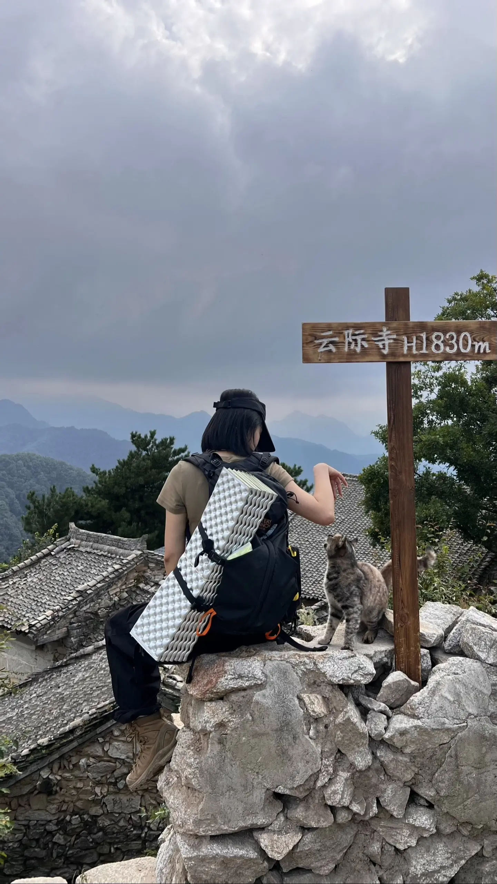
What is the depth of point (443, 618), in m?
4.270
